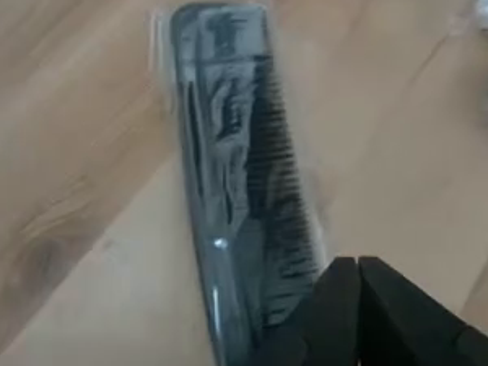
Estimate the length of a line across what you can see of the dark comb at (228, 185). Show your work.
Real size ≈ 3.0 cm
Opposite edges: (187, 193), (298, 174)
Size in the image = √((298 − 187)² + (193 − 174)²) = 113 px
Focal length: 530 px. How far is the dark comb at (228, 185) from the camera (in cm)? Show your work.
Distance from the camera = focal length × real size ÷ size in the image = 530 × 3.0 ÷ 113 = 14.1 cm
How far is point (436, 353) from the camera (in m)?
0.065
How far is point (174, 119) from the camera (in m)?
0.148
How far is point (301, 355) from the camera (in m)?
0.064
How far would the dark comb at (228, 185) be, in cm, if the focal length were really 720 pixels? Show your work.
Distance from the camera = focal length × real size ÷ size in the image = 720 × 3.0 ÷ 113 = 19.1 cm
